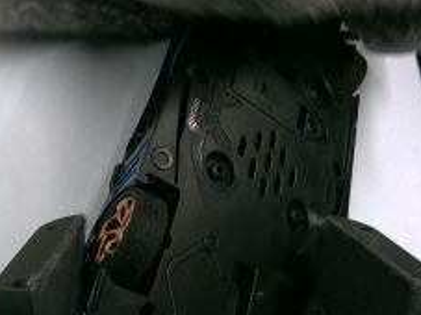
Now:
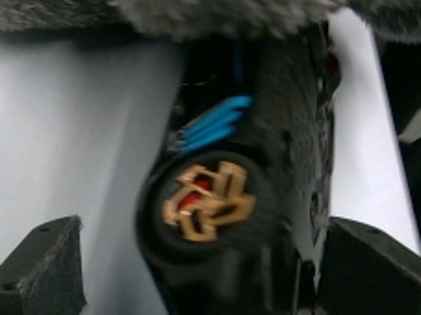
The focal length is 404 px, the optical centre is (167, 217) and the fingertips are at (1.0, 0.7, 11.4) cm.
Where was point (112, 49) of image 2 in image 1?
[120, 46]
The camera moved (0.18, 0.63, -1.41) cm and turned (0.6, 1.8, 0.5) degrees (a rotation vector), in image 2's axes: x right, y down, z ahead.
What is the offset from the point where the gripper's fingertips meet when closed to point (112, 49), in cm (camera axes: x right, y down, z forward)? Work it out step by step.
In image 1: (120, 46)
Lens distortion: small
With the camera's turn undone = (120, 46) rotated by (-0.6, -1.8, -0.5) degrees = (106, 51)
Parallax in x = 106 - 112 = -6 px, too small to triangulate
Depth ≈ 16.8 cm
Right of the camera = (x - centre x) · depth / focal length = (112 - 167) · 16.8 / 404 = -2.3 cm
Down from the camera = (y - centre y) · depth / focal length = (49 - 217) · 16.8 / 404 = -7.0 cm
Offset = (right, down, depth) - fingertips = (-2.3, -7.0, 16.8) - (1.0, 0.7, 11.4) = (-3.3, -7.7, 5.4) cm
Between the fingers? no
